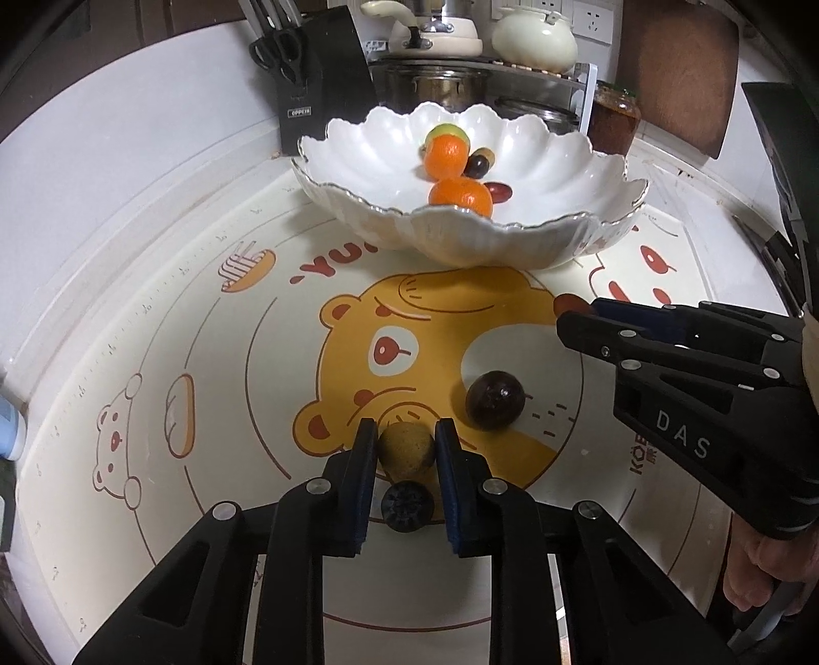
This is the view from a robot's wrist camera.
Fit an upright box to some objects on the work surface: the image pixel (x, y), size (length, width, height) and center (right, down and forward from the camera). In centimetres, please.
1. blueberry: [496, 399], [2.5, 2.3, 2.3], [3.8, 3.3, 13.6] cm

